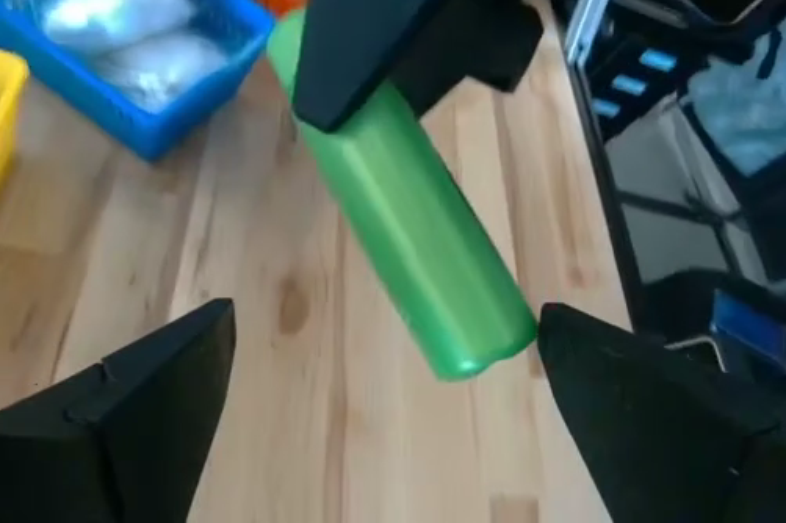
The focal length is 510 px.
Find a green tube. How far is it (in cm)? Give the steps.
Position in the image: (454, 293)
Endpoints: (354, 115), (493, 360)
Size in the image = sqrt((493 - 354)^2 + (360 - 115)^2) = 282 px
True size ≈ 6.3 cm
Distance from the camera = focal length * true size / size in the image = 510 * 6.3 / 282 = 11.4 cm
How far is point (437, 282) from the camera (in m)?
0.112
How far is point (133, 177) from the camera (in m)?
0.292
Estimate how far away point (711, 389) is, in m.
0.067
